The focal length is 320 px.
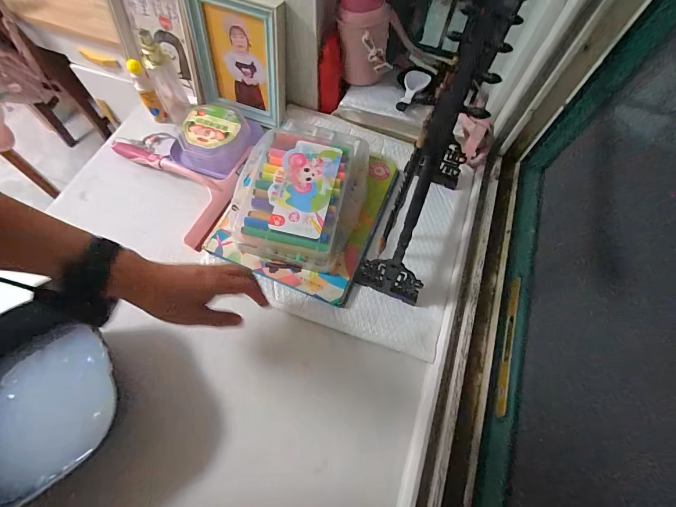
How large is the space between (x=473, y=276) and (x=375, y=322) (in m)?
0.166

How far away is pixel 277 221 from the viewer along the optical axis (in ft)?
1.533

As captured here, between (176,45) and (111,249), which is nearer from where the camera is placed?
(111,249)

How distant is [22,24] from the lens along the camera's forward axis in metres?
1.152

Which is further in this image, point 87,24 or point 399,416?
point 87,24

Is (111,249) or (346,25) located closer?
(111,249)

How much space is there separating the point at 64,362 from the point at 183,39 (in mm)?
549

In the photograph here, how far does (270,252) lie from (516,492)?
1.356 ft

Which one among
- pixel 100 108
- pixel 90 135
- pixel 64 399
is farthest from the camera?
pixel 90 135

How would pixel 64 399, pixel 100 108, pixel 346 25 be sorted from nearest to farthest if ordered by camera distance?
pixel 64 399 → pixel 346 25 → pixel 100 108

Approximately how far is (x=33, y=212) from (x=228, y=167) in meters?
0.323

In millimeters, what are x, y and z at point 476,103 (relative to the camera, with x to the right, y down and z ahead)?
(268, -291, 623)

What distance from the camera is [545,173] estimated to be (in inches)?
20.17

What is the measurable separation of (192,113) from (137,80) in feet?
0.348

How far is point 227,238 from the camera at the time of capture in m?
0.518

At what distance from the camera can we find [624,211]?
0.393m

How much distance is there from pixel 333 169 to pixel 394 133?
0.631 feet

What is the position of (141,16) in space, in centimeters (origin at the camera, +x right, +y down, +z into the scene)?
(-33.5, -40.5, 55.5)

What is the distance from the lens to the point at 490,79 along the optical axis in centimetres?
59.5

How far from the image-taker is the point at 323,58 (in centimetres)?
55.0

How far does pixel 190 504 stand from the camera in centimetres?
39.4

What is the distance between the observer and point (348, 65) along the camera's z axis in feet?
1.849

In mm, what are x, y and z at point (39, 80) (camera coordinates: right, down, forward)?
(-1202, -698, 1311)
